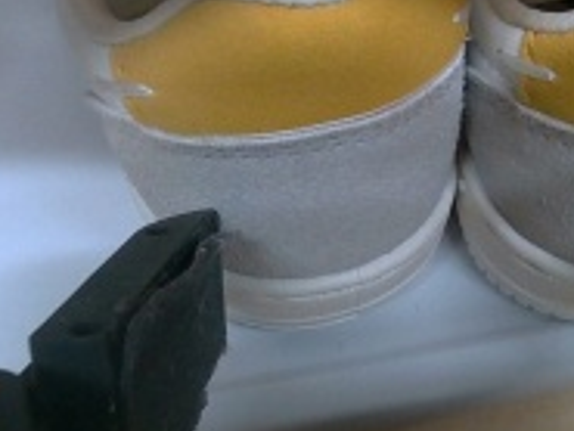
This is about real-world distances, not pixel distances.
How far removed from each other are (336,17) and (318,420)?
7.7 cm

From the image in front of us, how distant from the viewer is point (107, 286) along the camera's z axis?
0.077 metres

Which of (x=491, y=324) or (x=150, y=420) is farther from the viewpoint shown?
(x=491, y=324)

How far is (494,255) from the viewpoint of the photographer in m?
0.125

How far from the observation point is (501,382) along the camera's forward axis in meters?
0.125

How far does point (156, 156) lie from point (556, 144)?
6.1 cm

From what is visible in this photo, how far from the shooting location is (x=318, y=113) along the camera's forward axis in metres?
0.098

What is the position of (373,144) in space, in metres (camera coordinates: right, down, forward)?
(0.013, -0.011, 0.102)

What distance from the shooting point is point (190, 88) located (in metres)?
0.098

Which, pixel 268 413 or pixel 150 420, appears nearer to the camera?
pixel 150 420

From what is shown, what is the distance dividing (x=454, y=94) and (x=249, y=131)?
3.3cm

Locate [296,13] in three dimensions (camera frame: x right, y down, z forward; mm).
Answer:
(1, -23, 77)

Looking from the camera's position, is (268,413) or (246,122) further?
(268,413)

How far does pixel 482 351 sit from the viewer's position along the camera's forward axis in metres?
0.127

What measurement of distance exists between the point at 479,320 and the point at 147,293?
0.077 metres

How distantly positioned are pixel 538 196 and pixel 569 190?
0.061 feet

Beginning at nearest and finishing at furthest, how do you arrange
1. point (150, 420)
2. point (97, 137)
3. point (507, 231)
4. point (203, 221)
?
point (150, 420) → point (203, 221) → point (507, 231) → point (97, 137)

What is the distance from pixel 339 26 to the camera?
7.8 cm

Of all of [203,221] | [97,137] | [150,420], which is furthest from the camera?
[97,137]

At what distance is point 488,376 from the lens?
0.125 meters

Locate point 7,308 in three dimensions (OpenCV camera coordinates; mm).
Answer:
(-53, 18, 138)

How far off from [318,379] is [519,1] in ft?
0.249

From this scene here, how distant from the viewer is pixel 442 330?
13.0cm
